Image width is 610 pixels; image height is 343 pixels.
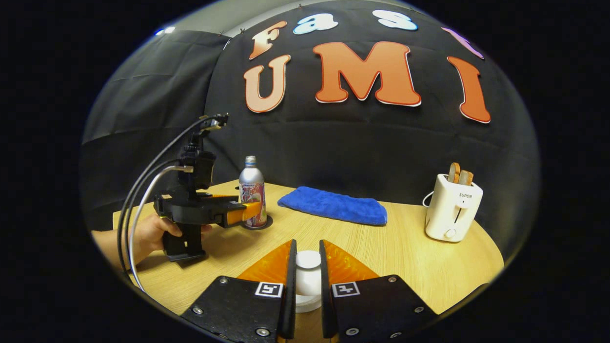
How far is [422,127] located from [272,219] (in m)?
0.55

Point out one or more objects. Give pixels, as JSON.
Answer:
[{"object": "white knobbed teacup lid", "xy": [307, 280]}]

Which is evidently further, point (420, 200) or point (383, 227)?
point (420, 200)

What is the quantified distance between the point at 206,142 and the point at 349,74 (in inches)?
38.27

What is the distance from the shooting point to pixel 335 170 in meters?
0.56

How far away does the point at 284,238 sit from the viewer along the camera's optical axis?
12.76 inches

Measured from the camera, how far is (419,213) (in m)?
0.40

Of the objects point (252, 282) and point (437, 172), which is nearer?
point (252, 282)

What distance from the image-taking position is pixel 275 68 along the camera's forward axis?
0.56 meters

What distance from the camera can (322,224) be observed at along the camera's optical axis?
39.0 centimetres

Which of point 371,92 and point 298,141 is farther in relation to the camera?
point 298,141

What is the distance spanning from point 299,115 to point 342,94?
0.632ft

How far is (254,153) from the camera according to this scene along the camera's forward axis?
739 millimetres

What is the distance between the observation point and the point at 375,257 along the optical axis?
0.791ft

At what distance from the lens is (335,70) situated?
17.22 inches

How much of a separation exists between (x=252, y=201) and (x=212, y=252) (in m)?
0.16

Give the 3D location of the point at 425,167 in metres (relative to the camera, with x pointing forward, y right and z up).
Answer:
(0.389, 0.389, 0.017)

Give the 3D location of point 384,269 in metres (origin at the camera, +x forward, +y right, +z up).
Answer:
(0.203, 0.146, -0.204)
